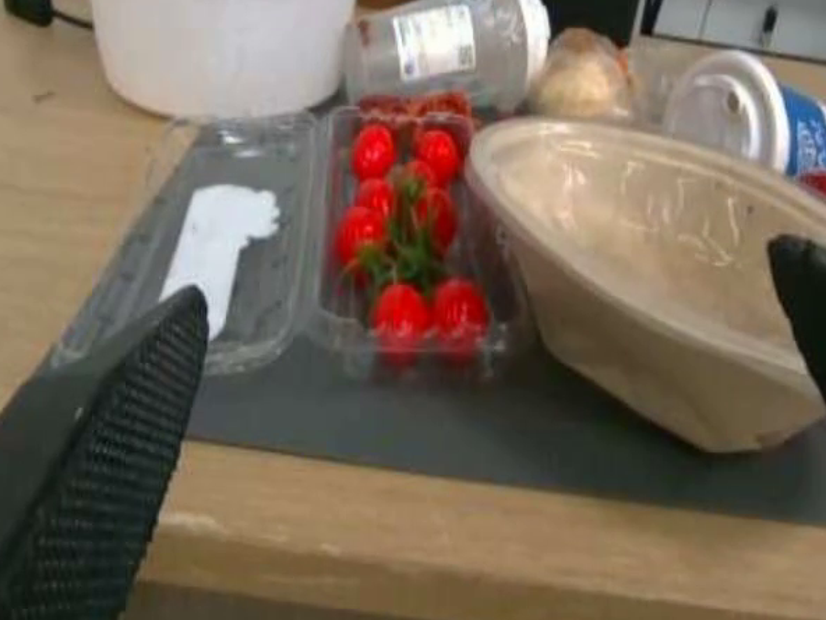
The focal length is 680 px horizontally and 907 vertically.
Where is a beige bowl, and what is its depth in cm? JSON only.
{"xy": [638, 229], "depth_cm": 34.4}
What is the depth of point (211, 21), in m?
0.433
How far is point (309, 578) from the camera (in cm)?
23.4
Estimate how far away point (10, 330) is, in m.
0.292
